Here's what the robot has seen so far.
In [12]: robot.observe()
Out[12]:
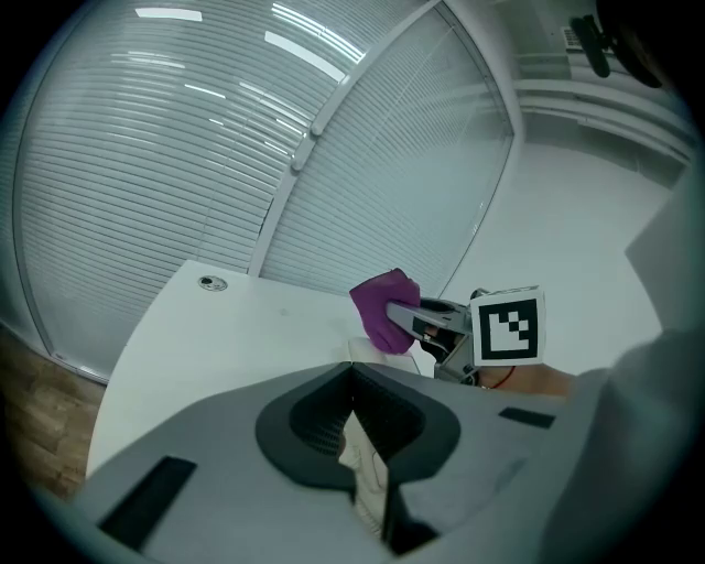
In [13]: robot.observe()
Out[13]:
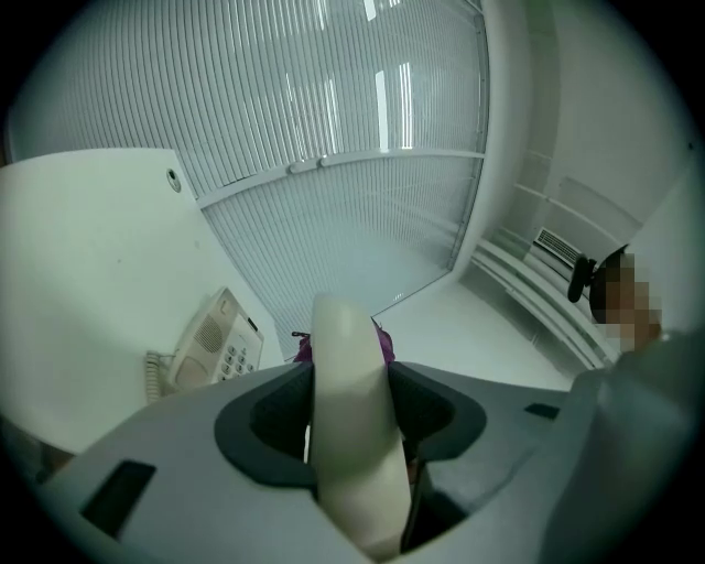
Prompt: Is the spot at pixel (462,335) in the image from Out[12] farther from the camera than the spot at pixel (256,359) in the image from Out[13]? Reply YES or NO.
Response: NO.

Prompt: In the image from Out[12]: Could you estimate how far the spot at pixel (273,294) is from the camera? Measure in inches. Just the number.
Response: 17.3

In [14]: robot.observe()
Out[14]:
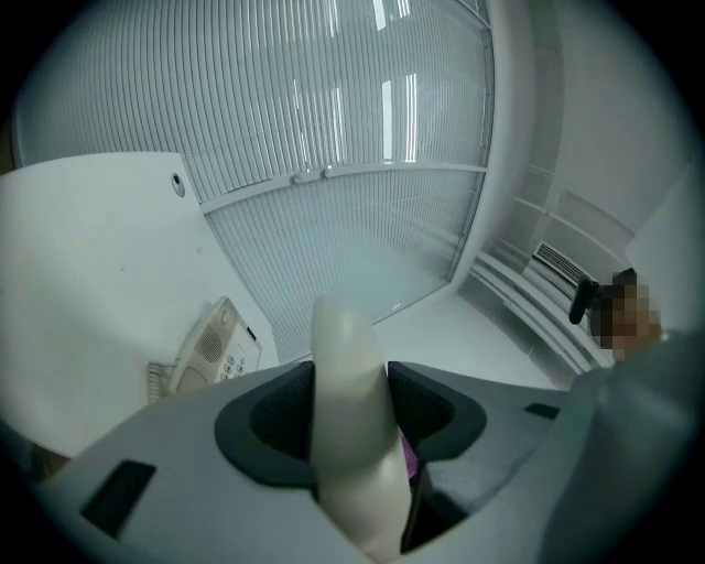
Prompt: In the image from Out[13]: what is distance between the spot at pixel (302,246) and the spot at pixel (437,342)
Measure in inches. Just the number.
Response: 49.7

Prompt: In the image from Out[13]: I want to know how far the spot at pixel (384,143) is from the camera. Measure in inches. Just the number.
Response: 22.3

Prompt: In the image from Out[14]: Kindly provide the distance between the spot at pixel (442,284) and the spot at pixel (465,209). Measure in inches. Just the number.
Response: 30.3

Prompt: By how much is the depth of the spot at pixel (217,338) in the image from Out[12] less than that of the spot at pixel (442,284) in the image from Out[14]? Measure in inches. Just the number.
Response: 52.8

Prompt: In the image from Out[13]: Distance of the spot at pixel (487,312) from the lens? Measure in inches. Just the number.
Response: 57.0

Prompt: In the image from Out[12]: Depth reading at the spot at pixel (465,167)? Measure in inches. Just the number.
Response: 26.6

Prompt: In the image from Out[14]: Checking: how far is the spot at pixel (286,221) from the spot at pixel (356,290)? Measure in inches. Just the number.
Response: 22.4

